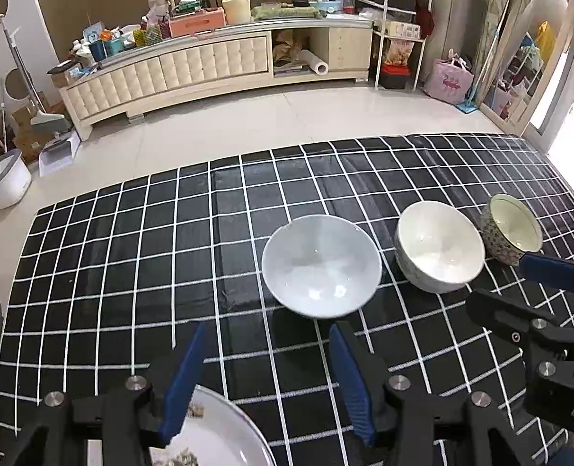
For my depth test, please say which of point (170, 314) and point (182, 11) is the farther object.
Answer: point (182, 11)
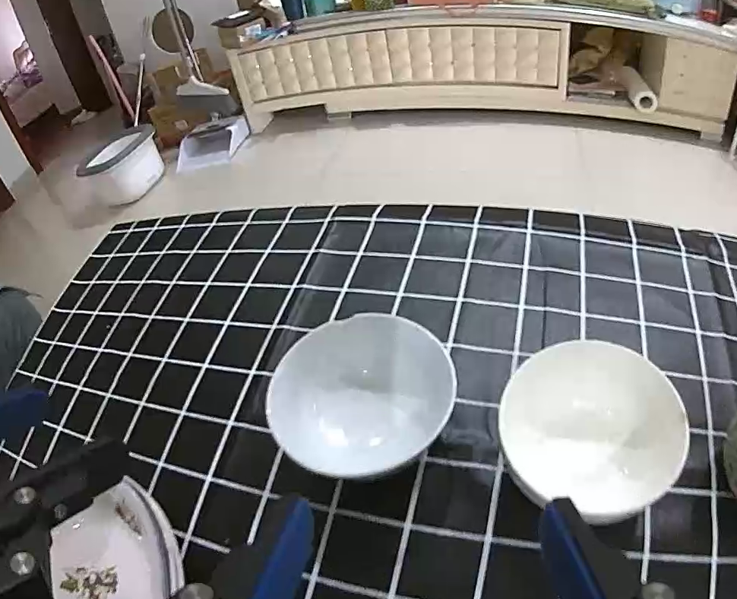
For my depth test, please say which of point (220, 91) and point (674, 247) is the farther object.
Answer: point (220, 91)
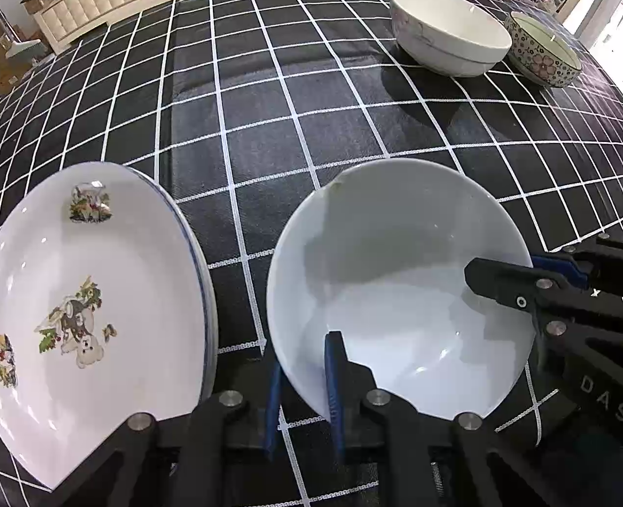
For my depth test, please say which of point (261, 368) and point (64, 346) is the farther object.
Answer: point (64, 346)
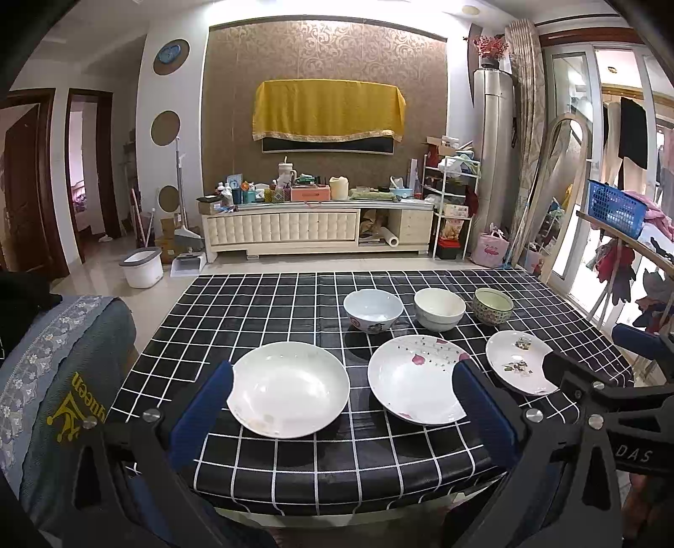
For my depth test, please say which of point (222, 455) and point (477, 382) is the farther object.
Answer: point (222, 455)
